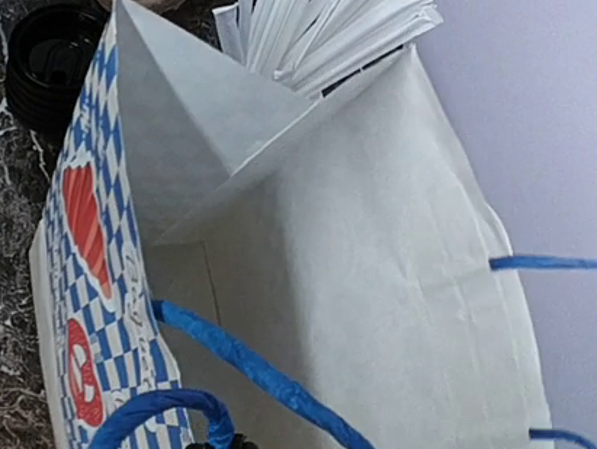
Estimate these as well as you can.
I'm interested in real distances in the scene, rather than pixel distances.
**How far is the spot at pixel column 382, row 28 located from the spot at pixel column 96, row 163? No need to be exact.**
25 cm.

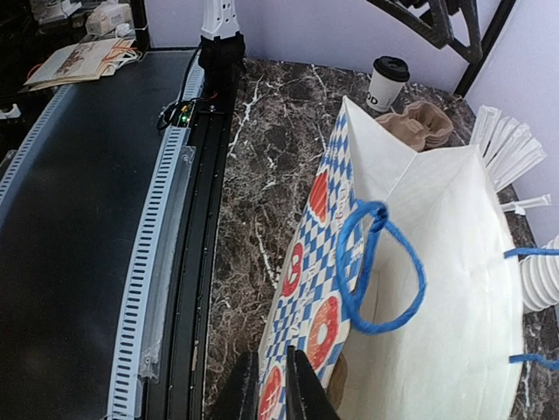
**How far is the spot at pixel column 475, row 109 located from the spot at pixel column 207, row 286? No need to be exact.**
94 cm.

